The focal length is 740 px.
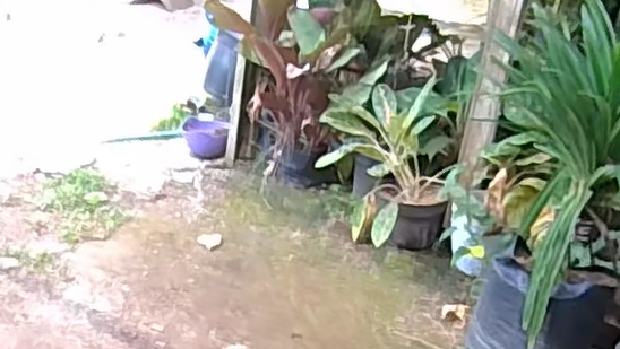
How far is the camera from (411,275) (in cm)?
197.9

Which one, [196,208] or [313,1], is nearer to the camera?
[196,208]

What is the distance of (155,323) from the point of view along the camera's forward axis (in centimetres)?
163.3

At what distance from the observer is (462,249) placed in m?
1.839

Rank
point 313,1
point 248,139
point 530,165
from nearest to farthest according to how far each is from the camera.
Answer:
point 530,165
point 248,139
point 313,1

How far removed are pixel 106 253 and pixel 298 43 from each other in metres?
0.868

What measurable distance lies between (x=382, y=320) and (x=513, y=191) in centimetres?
50.5

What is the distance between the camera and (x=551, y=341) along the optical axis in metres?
1.494

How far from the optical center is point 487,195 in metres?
1.976

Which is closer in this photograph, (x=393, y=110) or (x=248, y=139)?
(x=393, y=110)

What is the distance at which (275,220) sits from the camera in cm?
221.3

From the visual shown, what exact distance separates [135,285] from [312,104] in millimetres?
852

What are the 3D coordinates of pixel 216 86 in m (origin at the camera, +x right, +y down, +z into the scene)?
(-0.358, -0.337, 2.818)

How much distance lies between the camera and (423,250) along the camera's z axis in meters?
2.111

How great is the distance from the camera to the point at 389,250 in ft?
6.914

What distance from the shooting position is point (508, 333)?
5.049 ft

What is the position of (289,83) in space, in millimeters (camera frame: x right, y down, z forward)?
(-65, -279, 2257)

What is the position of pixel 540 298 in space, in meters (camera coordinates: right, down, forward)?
(0.461, 0.250, 1.498)

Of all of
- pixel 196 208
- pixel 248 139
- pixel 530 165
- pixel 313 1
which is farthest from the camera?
pixel 313 1

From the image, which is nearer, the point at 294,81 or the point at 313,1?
the point at 294,81

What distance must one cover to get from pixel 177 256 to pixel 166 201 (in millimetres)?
343

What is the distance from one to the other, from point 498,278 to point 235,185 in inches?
41.44

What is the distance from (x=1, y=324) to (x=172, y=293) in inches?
15.43
